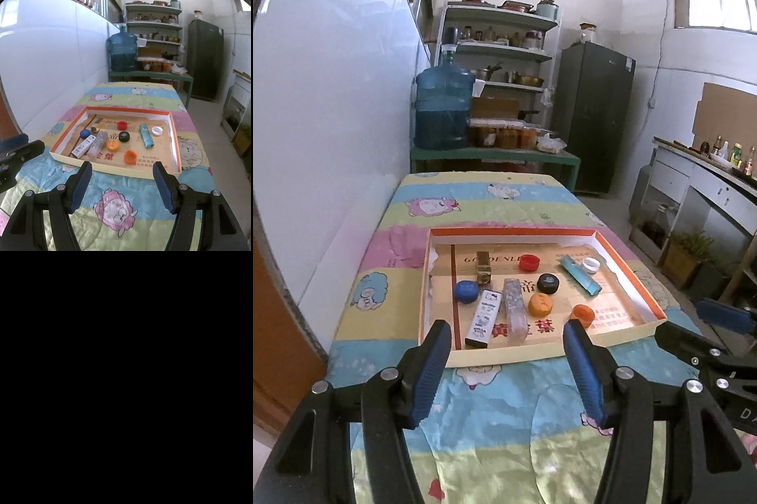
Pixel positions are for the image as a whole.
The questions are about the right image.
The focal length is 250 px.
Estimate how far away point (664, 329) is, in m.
0.132
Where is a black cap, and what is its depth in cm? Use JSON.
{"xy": [548, 283], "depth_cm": 33.2}
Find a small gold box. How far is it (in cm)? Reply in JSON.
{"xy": [484, 267], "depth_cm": 32.5}
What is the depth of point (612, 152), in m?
2.116
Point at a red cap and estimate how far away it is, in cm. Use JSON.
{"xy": [529, 263], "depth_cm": 37.0}
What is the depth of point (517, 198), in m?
0.614
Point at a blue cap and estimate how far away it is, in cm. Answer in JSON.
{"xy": [466, 290], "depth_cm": 30.0}
